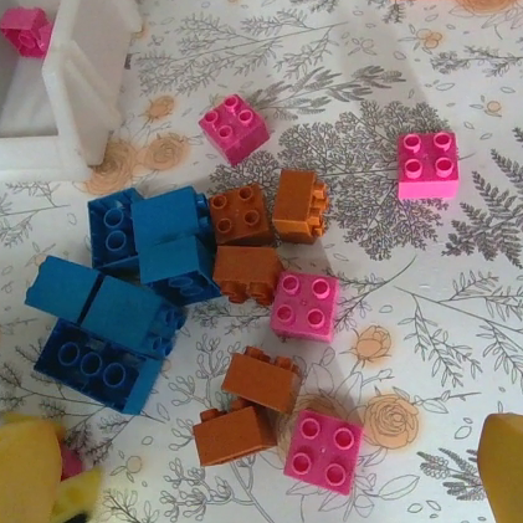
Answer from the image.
Question: On the image's horizontal axis, does the pink brick at pixel [232, 127] fall left or right of the magenta-pink lego at pixel [426, 157]?
1. right
2. left
Answer: 2.

Question: Please say whether the brown brick at pixel [261, 380] appears left or right of the magenta-pink lego at pixel [426, 157] in the photo.
1. right
2. left
Answer: 2.

Question: Up or down in the image: which way must the brown brick at pixel [261, 380] move to reach the magenta-pink lego at pixel [426, 157]?
1. down
2. up
Answer: 2.

Question: With respect to the picture, does the brown brick at pixel [261, 380] head down or up to reach the pink brick at pixel [232, 127]?
1. down
2. up
Answer: 2.

Question: Looking at this image, if the gripper moves 8 centimeters forward, will the fingertips travel beyond the magenta-pink lego at pixel [426, 157]?
1. No
2. Yes
Answer: 1.

